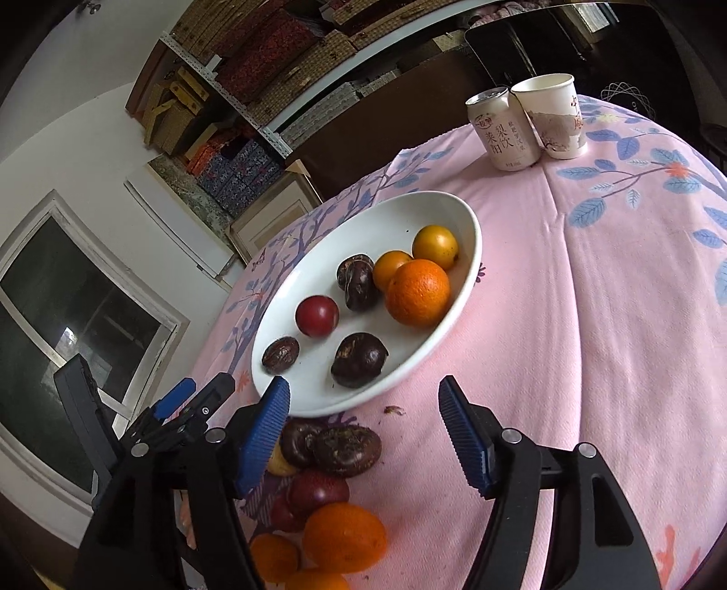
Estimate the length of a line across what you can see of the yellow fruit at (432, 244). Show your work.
Actual size ≈ 3.5 cm
Edge pixels: (415, 237), (458, 254)
Apparent size = √((458 - 415)² + (254 - 237)²) = 46 px
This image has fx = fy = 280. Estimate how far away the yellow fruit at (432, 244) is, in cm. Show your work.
Depth = focal length · actual size / apparent size = 280 · 3.5 / 46 = 21.3 cm
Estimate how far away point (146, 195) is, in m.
1.067
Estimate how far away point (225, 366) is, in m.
0.402
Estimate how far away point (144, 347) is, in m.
1.260
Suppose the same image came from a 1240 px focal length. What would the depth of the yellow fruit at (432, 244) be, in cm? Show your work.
Depth = focal length · actual size / apparent size = 1240 · 3.5 / 46 = 94.3 cm
